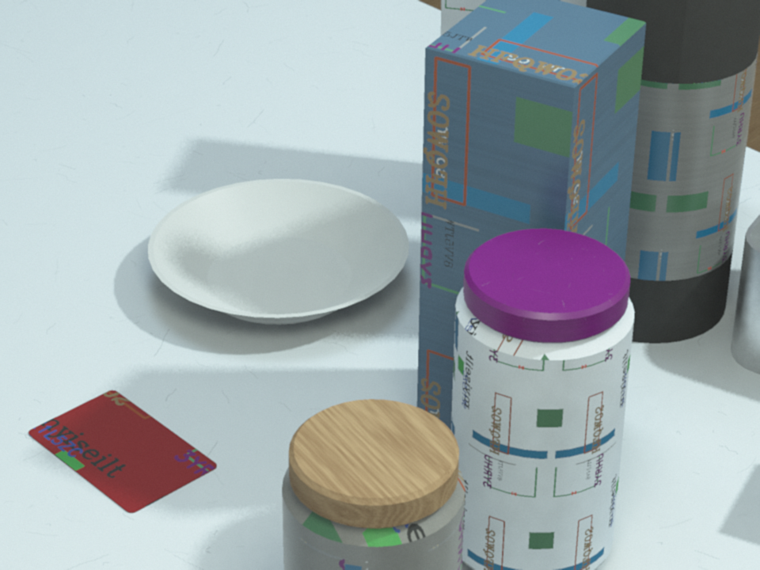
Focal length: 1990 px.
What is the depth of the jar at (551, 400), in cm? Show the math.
True span ≈ 7.5 cm
Edges: (452, 397), (625, 403)
Span in pixels = √((625 - 452)² + (403 - 397)²) = 173 px
Distance from the camera = focal length · true span / span in pixels = 1990 · 7.5 / 173 = 86.3 cm
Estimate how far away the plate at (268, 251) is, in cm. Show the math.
True span ≈ 14.2 cm
Edges: (148, 251), (408, 251)
Span in pixels = 408 - 148 = 260 px
Distance from the camera = focal length · true span / span in pixels = 1990 · 14.2 / 260 = 108.7 cm
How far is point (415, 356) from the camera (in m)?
1.050
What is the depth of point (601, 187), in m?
0.902
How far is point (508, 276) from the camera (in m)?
0.839
